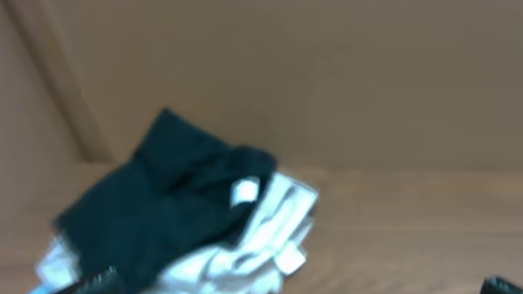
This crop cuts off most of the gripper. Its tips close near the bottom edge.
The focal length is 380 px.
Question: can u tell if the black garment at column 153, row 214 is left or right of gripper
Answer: Left

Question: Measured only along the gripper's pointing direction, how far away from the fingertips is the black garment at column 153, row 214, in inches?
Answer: 10.9 inches

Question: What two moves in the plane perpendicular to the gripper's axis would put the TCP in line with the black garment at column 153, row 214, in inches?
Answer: 6.7 inches to the left, then 6.7 inches down

